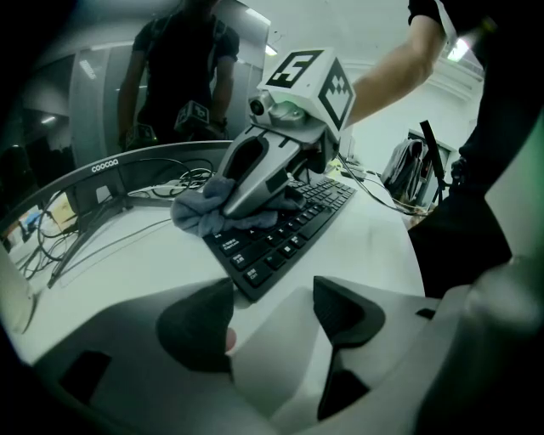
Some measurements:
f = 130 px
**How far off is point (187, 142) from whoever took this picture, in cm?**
roughly 18.5 cm

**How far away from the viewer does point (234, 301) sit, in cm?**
roughly 9.1 cm

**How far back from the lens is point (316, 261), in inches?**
roughly 5.5 in

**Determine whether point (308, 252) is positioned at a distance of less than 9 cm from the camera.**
no

